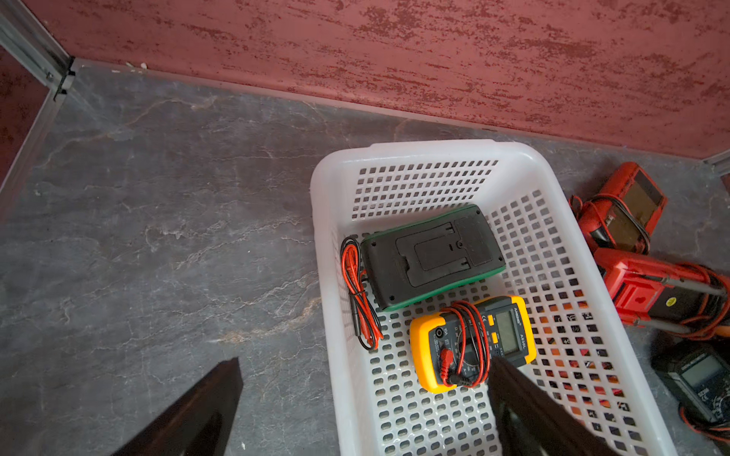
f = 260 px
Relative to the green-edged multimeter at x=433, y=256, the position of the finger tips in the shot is lower.
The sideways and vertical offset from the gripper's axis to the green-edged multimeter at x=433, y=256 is 8.0cm right and 7.1cm down.
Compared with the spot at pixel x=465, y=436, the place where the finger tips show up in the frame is higher.
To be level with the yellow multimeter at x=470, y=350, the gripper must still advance 10.9cm.
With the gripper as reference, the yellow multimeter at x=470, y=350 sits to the right.
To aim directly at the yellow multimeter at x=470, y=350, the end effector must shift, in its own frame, down.
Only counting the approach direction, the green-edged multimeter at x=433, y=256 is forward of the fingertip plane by 18.1cm.
